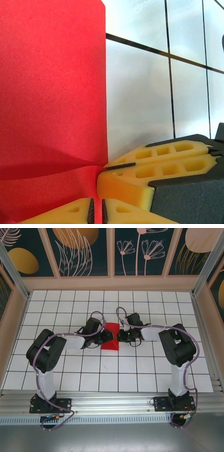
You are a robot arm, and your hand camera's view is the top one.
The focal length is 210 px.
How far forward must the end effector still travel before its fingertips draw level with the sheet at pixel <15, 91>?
2.6 cm
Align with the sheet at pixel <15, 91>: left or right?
Left
